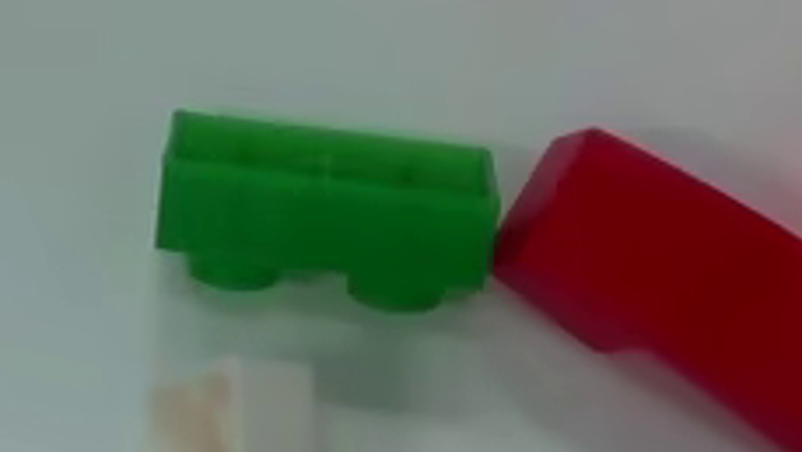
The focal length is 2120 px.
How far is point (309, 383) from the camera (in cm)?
19.5
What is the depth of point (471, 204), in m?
0.192
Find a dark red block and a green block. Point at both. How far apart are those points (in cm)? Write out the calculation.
Dark red block: at (618, 243), depth: about 19.6 cm
Green block: at (267, 204), depth: about 19.4 cm
Offset in the image plane: about 3.3 cm
Depth offset = 19.6 - 19.4 = 0.2 cm
Distance = sqrt(offset in the image plane^2 + depth offset^2) = sqrt(3.3^2 + 0.2^2) = 3.3 cm
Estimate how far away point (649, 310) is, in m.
0.195
